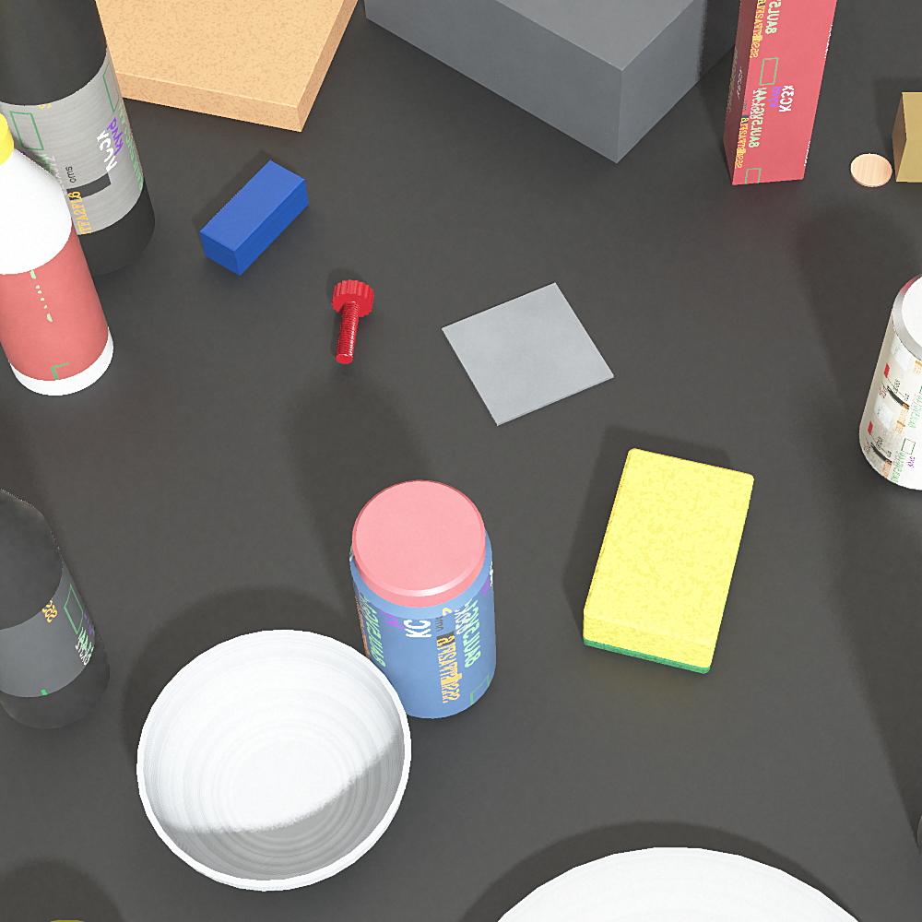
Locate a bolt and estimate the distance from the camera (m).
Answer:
[350, 309], 1.075 m

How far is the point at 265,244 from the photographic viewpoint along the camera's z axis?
111.8 centimetres

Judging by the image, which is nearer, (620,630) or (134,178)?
(620,630)

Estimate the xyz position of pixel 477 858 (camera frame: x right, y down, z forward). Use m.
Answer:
(0.008, 0.197, 0.915)

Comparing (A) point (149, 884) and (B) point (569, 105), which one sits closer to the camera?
(A) point (149, 884)

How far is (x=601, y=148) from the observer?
1.146 metres

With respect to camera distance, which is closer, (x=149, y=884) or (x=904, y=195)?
(x=149, y=884)

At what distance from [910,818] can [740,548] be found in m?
0.171

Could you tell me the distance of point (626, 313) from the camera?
1.087m

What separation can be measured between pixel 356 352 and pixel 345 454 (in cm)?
7.0

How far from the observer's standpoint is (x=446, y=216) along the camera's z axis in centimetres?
113.0

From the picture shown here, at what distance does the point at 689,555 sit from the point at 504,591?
4.05 inches

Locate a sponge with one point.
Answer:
[667, 561]

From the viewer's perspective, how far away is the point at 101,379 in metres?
1.075

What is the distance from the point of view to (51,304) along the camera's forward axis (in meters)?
1.002

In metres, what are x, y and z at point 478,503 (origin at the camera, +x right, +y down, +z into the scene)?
(0.009, 0.024, 1.022)

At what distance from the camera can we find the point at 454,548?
85.0 cm

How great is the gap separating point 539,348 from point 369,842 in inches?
13.04

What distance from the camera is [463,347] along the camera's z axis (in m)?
1.076
